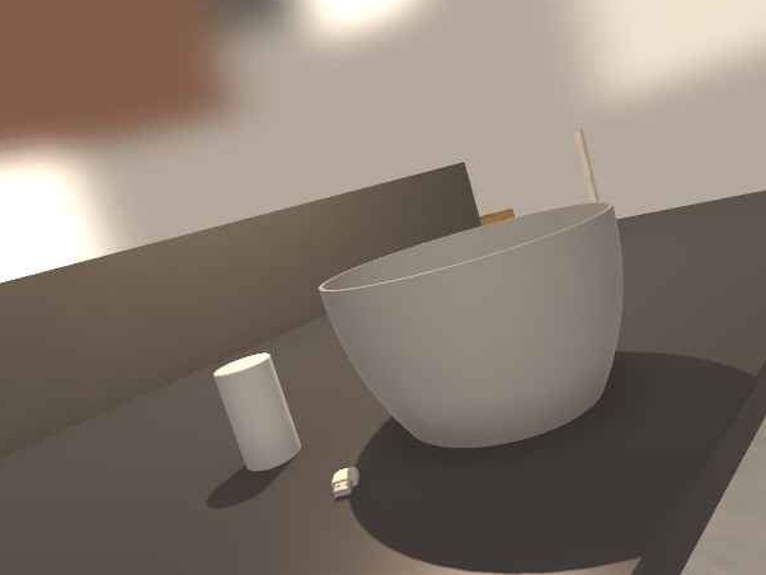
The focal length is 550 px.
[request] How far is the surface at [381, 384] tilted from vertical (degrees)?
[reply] ~16°
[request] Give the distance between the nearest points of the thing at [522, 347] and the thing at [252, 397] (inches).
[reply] ~2.6 inches
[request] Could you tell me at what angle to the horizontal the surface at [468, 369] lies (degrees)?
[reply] ~76°
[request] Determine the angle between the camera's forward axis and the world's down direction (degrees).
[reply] ~82°
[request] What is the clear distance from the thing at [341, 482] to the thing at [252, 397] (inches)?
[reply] ~3.1 inches
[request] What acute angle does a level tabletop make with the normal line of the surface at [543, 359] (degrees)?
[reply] ~15°
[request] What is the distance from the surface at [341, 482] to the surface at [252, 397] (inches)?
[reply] ~4.5 inches
